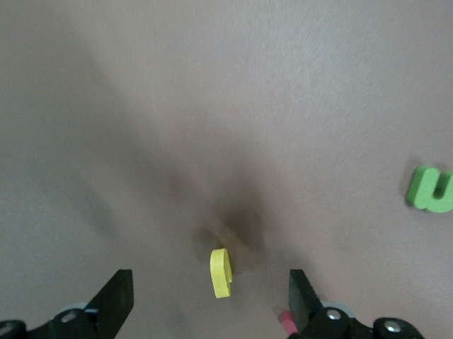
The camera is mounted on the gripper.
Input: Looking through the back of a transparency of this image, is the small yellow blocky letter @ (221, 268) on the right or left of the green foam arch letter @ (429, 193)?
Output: Right.
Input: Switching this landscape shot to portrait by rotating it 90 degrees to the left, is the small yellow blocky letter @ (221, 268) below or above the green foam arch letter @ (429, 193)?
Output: Below.
